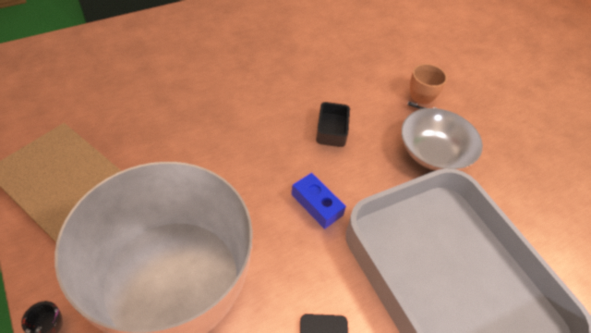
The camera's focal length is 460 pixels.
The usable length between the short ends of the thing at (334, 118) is 7.9cm.
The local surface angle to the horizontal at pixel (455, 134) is 46 degrees.
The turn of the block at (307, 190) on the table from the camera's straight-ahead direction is 45 degrees.
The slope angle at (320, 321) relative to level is 0 degrees.
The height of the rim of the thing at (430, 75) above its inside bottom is 5.6cm.
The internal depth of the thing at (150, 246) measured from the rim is 13.5cm.
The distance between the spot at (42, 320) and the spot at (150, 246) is 18.0cm.
